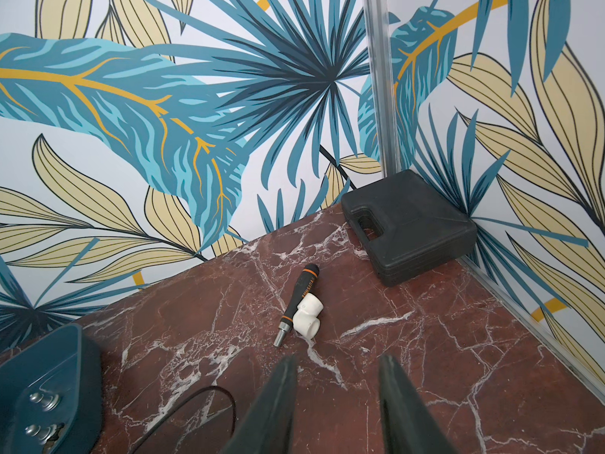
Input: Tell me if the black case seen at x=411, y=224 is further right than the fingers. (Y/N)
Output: Y
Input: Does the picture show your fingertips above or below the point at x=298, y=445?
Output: above
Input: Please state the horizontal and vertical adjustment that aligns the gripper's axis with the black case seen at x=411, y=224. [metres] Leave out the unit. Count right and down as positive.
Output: 0.140, 0.128
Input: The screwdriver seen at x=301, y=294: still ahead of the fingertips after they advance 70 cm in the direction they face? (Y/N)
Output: N
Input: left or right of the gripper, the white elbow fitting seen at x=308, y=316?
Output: left
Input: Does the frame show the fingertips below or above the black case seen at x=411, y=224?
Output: below
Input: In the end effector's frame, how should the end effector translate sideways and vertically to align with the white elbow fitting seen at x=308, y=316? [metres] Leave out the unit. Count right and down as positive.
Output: -0.047, 0.235
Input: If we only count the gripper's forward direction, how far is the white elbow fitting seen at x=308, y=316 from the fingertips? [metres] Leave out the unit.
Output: 0.257
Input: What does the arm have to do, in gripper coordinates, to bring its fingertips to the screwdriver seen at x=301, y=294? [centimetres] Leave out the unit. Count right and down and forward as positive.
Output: -6.6, 23.2, 30.5
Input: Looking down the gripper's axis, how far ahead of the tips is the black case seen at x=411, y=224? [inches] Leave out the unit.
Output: 14.5
